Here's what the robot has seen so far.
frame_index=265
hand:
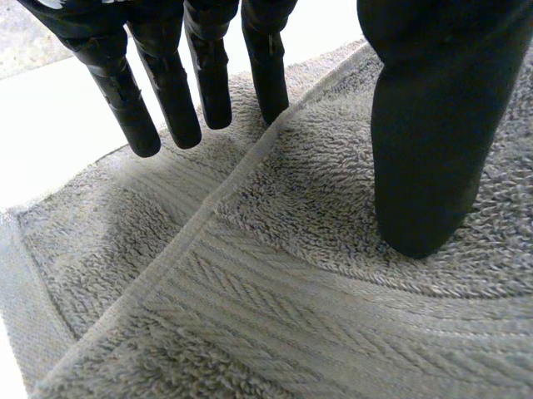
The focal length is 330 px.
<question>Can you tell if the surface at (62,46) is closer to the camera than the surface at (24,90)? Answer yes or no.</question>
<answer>no</answer>
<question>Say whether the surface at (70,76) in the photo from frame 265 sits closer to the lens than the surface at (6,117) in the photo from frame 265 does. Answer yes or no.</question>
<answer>no</answer>
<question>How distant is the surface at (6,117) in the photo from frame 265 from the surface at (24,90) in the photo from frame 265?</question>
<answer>about 3.3 in</answer>
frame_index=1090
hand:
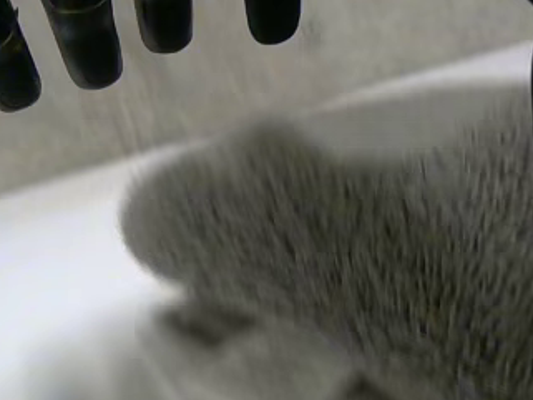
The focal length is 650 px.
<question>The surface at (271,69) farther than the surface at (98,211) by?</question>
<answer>about 6.2 in</answer>
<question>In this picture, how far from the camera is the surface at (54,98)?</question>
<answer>about 24.4 in</answer>
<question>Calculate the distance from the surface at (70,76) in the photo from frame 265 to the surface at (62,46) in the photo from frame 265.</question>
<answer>about 4.2 in</answer>
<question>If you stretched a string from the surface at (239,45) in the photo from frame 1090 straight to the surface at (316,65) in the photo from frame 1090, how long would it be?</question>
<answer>about 3.4 in</answer>
